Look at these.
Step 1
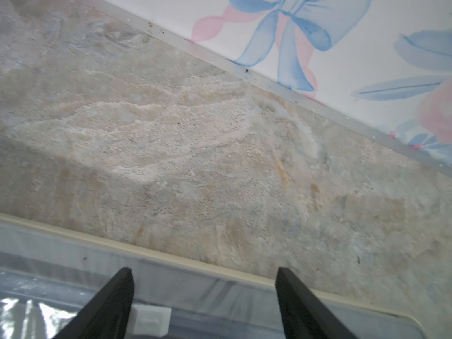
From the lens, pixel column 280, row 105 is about 10.3in away.
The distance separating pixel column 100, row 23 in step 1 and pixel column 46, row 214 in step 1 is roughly 8.2in.
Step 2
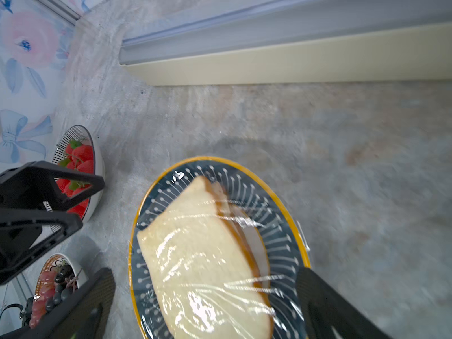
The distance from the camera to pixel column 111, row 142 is 13.7in.
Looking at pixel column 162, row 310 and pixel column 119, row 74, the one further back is pixel column 119, row 74.
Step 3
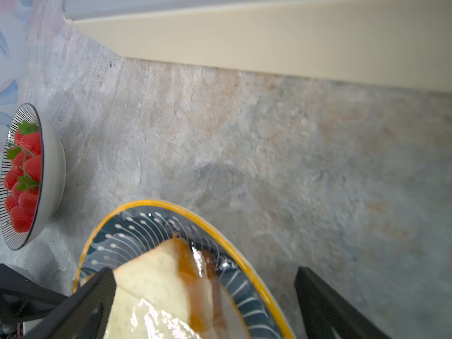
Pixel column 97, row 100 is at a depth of 9.2in.
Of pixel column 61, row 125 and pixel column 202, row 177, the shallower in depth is pixel column 202, row 177.
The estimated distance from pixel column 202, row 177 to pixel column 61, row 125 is 11.3in.
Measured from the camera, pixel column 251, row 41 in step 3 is 3.9in away.
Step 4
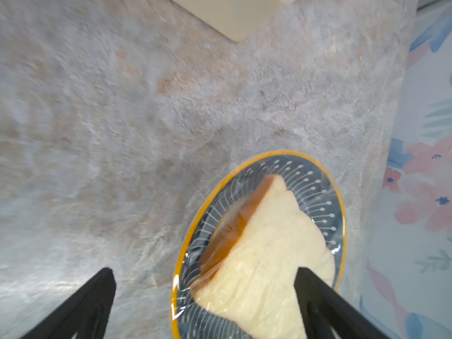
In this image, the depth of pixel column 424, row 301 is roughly 13.1in.
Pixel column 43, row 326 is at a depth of 2.2in.
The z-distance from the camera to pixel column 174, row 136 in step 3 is 6.5in.
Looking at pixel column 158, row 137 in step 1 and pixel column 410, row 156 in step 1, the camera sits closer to pixel column 158, row 137 in step 1.
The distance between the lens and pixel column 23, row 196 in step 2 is 7.3in.
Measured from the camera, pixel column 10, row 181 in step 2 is 6.8in away.
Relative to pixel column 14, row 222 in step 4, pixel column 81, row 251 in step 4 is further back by 0.8in.
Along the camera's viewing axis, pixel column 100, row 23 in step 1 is 8.4in out.
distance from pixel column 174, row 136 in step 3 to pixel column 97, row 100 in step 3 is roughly 5.9in
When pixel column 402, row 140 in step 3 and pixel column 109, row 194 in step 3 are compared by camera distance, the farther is pixel column 109, row 194 in step 3.
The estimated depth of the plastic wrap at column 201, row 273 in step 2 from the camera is 6.7in.
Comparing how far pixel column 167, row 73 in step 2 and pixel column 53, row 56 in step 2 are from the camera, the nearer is pixel column 167, row 73 in step 2.
